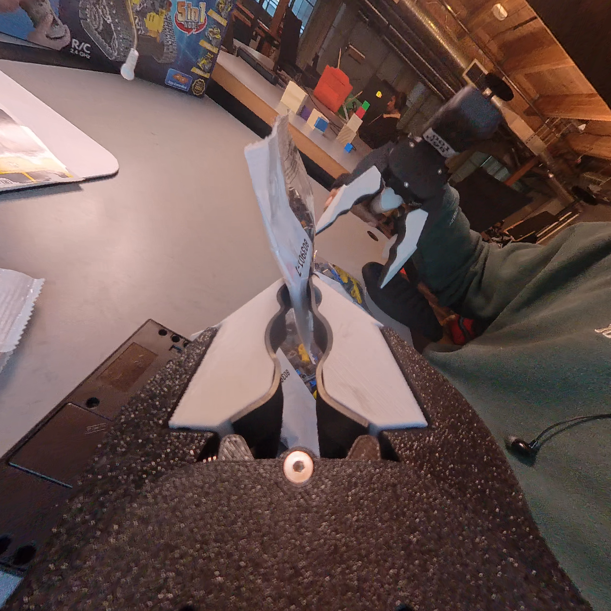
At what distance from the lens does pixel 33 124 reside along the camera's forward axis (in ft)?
0.74

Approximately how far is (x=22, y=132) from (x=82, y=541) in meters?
0.30

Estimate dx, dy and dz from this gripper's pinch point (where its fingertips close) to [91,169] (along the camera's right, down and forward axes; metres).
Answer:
(-0.195, -0.110, 0.081)

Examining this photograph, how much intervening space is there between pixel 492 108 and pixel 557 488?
0.951ft

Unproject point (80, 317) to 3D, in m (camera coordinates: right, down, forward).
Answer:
(-0.139, 0.008, 0.158)

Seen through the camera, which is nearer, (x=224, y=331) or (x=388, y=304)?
(x=224, y=331)

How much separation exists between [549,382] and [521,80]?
286.30 inches

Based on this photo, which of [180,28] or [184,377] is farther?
[180,28]

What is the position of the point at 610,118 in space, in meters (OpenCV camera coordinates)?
(4.487, -2.748, 3.775)

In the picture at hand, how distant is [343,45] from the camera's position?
4.46m

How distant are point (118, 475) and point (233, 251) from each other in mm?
251

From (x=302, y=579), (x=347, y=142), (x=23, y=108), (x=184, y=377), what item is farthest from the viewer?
(x=347, y=142)

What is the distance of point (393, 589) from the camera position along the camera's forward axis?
38mm

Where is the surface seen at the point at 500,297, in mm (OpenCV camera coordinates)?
(298, -13, 391)

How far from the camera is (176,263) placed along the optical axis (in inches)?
8.94

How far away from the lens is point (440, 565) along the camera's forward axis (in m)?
0.04

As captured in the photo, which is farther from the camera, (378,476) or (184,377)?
(184,377)

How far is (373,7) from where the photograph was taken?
169.58 inches

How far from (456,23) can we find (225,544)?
23.705 feet

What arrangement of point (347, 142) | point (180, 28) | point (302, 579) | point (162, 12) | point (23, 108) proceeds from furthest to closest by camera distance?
point (347, 142), point (180, 28), point (162, 12), point (23, 108), point (302, 579)

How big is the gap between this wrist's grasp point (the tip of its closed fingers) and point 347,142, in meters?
0.92

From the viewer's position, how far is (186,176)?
32.3 centimetres

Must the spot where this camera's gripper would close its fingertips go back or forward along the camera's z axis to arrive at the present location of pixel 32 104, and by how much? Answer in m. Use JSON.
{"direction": "forward", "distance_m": 0.089}

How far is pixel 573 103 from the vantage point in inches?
167.41

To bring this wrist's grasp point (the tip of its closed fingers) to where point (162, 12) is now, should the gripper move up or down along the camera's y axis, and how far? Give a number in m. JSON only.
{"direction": "up", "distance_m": 0.414}

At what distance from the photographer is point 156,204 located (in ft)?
0.85

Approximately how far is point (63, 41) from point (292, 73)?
286.9 centimetres
